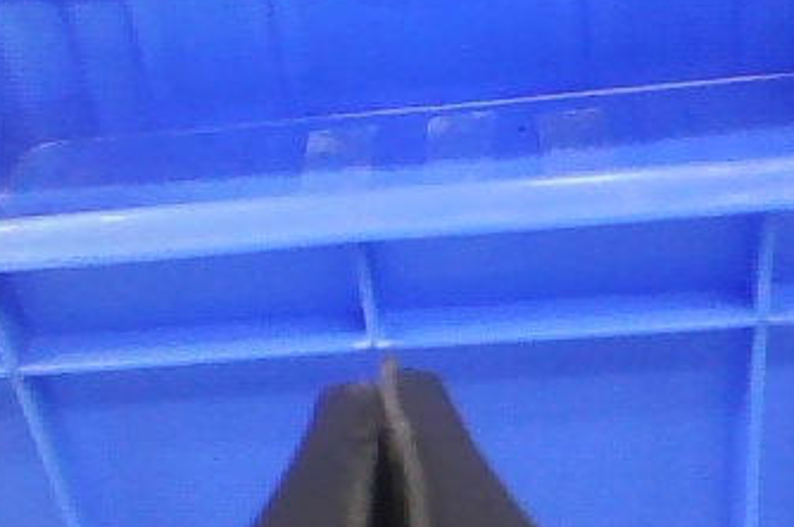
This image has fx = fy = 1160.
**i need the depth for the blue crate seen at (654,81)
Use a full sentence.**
The blue crate seen at (654,81) is at a depth of 51.4cm.

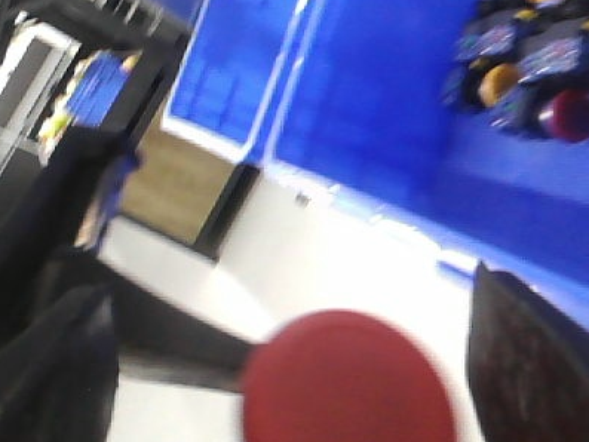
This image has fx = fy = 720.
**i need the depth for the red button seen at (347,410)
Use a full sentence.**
The red button seen at (347,410) is at a depth of 13.0cm.

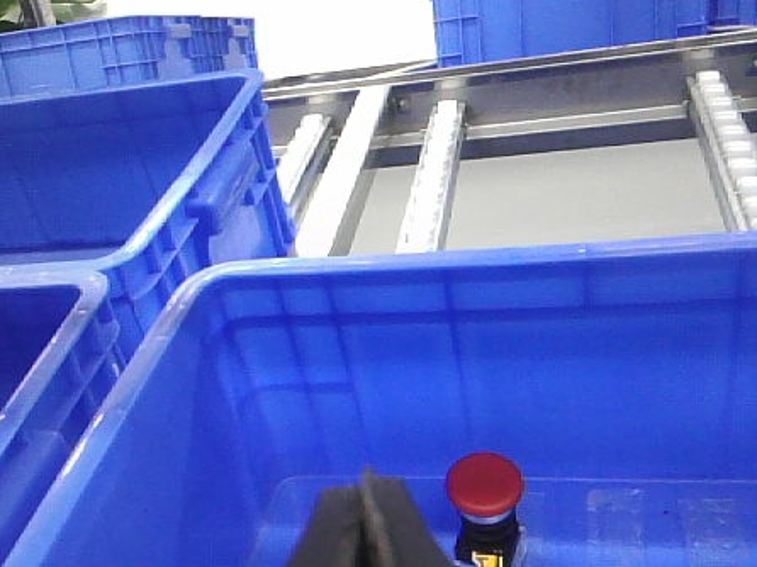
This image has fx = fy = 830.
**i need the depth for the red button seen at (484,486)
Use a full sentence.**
The red button seen at (484,486) is at a depth of 40.2cm.

